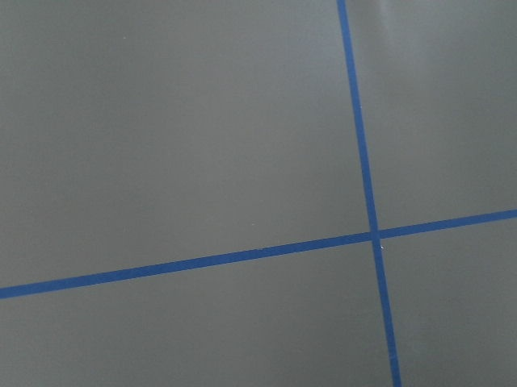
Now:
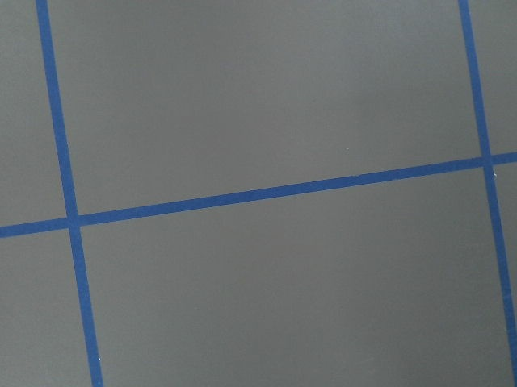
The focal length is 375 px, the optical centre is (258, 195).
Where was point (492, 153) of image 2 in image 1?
[379, 229]
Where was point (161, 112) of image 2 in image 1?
[76, 190]
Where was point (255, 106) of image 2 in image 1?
[168, 186]
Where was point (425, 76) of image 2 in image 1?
[321, 162]
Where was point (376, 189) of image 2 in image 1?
[278, 261]
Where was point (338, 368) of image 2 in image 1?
out of view
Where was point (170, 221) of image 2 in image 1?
[82, 294]
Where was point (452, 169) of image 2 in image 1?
[345, 243]
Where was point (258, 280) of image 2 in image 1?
[167, 349]
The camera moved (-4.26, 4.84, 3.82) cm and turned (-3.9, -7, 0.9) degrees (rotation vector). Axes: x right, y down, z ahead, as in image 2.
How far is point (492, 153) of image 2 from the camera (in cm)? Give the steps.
Same point in image 1: (379, 229)
Lens distortion: small
With the camera's turn undone = (379, 229) rotated by (3.9, 7, -0.9) degrees = (432, 202)
Parallax in x = 432 - 492 = -60 px
Pixels from centre = 432 - 258 = 174 px
Depth = (focal length * move right - pixels from centre * move ahead) / parallax = (375 * (-4.26) - 174 * 3.82) / (-60) = (-1597.5 - 664.68) / (-60) = -2262.18 / (-60) = 37.7 cm
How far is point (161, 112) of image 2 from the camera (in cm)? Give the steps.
Same point in image 1: (76, 190)
Lens distortion: small
With the camera's turn undone = (76, 190) rotated by (3.9, 7, -0.9) degrees = (129, 168)
Parallax in y = 168 - 112 = 56 px
Pixels from centre = 168 - 195 = -27 px
Depth = (focal length * move down - pixels from centre * move ahead) / parallax = (375 * 4.84 - (-27) * 3.82) / 56 = (1815 - (-103.14)) / 56 = 1918.14 / 56 = 34.3 cm
